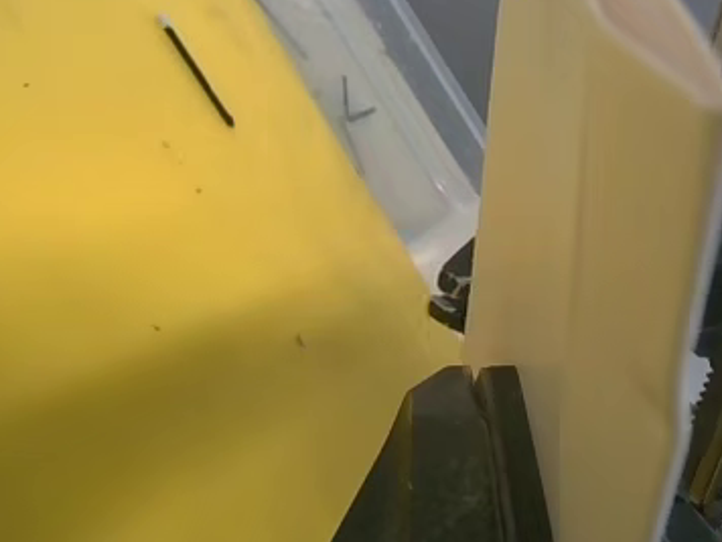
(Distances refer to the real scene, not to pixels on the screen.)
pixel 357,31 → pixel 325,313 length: 0.282 m
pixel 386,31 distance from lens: 0.537 m
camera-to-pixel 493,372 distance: 0.078 m
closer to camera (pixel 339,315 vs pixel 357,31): pixel 339,315
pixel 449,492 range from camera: 0.064 m
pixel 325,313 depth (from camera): 0.318 m
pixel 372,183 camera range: 0.446 m
